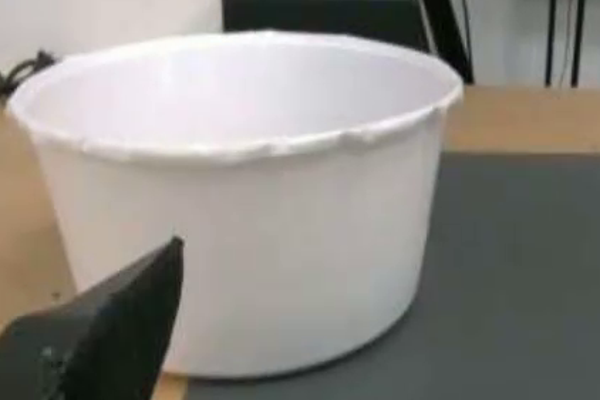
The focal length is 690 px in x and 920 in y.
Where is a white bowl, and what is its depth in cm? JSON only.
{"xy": [280, 151], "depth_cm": 27.0}
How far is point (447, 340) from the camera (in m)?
0.358
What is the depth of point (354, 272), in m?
0.317
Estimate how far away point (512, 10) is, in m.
3.057
